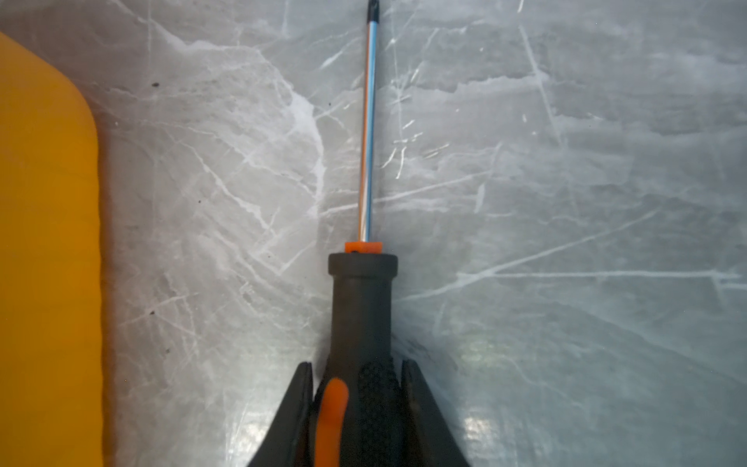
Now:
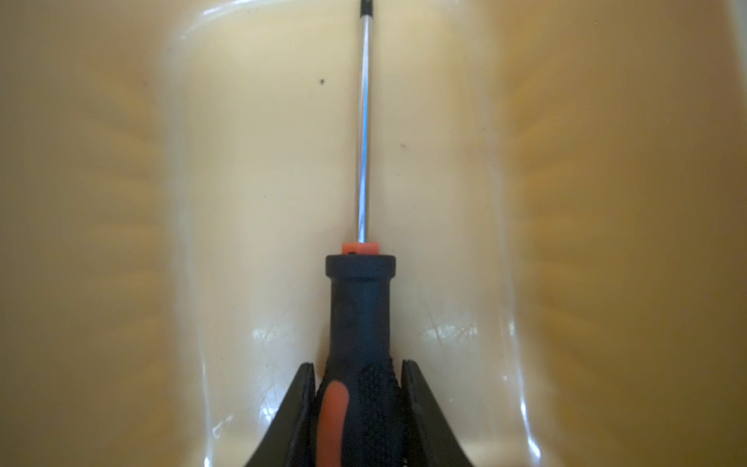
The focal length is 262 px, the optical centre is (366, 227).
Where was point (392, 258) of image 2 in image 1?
moved
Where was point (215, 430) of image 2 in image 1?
out of view
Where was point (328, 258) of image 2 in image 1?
moved
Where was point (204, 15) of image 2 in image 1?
out of view
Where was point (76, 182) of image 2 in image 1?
out of view
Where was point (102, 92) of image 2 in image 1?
out of view
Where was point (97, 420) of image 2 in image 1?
out of view
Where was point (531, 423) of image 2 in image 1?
out of view
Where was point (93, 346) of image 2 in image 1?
out of view
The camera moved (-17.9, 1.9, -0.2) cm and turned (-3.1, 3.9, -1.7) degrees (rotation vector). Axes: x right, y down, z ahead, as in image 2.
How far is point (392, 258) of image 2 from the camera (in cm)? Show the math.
Same point in image 1: it moved, so can't triangulate
Depth ~ 9.0 cm
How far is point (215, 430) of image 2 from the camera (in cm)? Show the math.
Same point in image 1: out of view, so can't triangulate
Depth ~ 10.6 cm
